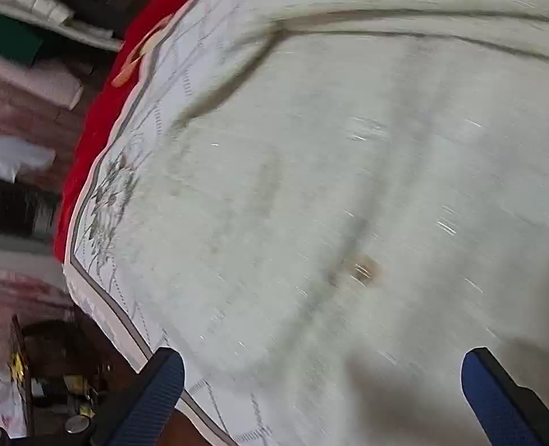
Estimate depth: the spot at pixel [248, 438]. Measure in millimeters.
210 millimeters.
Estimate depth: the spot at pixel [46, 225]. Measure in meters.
1.801 meters.
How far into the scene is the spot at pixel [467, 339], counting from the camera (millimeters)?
128 millimeters.
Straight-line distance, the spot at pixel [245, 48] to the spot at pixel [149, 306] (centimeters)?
26.0 centimeters.
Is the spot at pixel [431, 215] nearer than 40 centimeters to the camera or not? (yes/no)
Yes.
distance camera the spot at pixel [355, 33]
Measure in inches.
8.9 inches.
